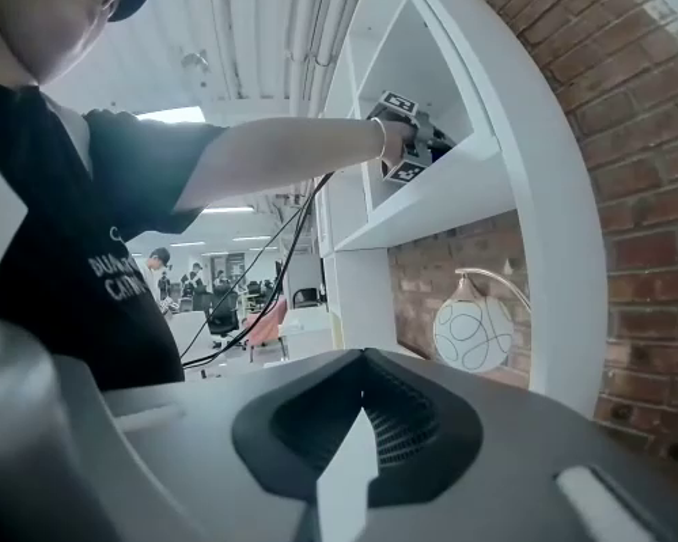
When you look at this photo, can you tell me which of the two, pixel (x=307, y=313) or pixel (x=489, y=285), is positioned farther away from the camera that took it? Pixel (x=307, y=313)
Give me the depth of pixel (x=356, y=152). Report lengths in m. 0.263 m
Between pixel (x=377, y=220) and pixel (x=307, y=313), how far is it? Report lengths in m. 2.035 m
distance camera pixel (x=485, y=102)
Report lengths in m. 0.116 m
Of the two, pixel (x=377, y=220) and pixel (x=324, y=321), which is closest to the camera? Pixel (x=377, y=220)
the camera and pixel (x=458, y=205) more than 0.4 m apart? Answer yes or no. No
Judging from the image, how far is pixel (x=458, y=205) from pixel (x=324, y=321)? Report lengths in m. 1.731 m
What is the Euclidean distance between pixel (x=356, y=152) and pixel (x=489, y=285)? Report lengths in m. 0.457 m
